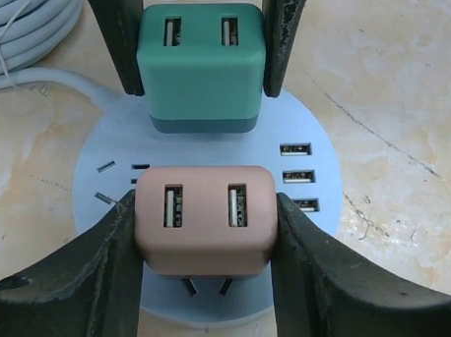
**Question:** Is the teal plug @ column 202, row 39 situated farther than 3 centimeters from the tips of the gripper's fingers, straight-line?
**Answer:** yes

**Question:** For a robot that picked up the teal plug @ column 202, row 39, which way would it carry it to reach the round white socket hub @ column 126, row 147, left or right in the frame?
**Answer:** left

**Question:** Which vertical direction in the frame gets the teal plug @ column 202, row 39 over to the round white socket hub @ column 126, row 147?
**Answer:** down

